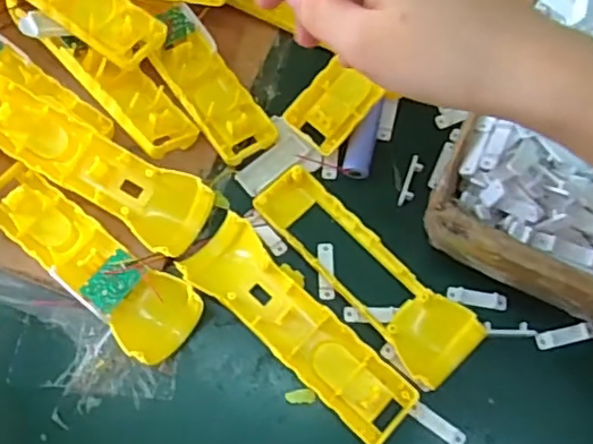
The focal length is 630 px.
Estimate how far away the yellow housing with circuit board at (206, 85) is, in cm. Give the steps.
Edge pixels: (155, 13), (255, 154)
Actual span ≈ 12.2 cm
Apparent span = √((255 - 155)² + (154 - 13)²) = 173 px
Depth = focal length × actual span / apparent span = 630 × 12.2 / 173 = 44.4 cm
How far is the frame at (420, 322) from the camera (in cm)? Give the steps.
Edge pixels: (270, 185), (460, 365)
Actual span ≈ 16.5 cm
Apparent span = √((460 - 270)² + (365 - 185)²) = 262 px
Depth = focal length × actual span / apparent span = 630 × 16.5 / 262 = 39.7 cm
